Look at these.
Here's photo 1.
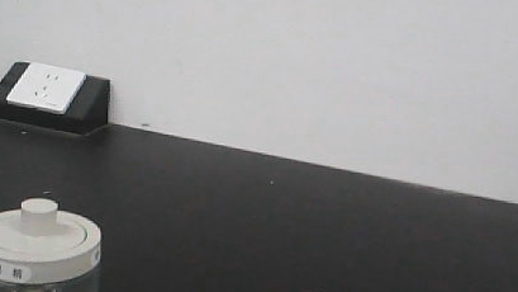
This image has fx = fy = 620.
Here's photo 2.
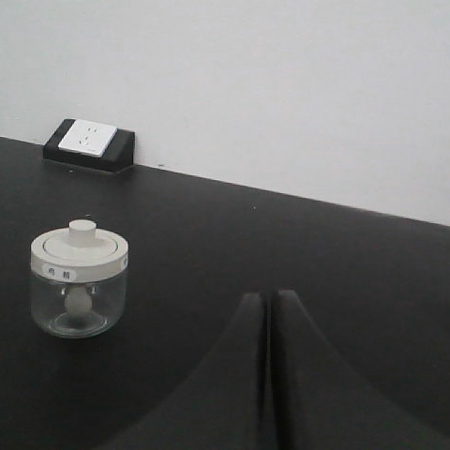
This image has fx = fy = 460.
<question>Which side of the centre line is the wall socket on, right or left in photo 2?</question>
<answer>left</answer>
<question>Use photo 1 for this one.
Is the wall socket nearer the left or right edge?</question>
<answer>left</answer>
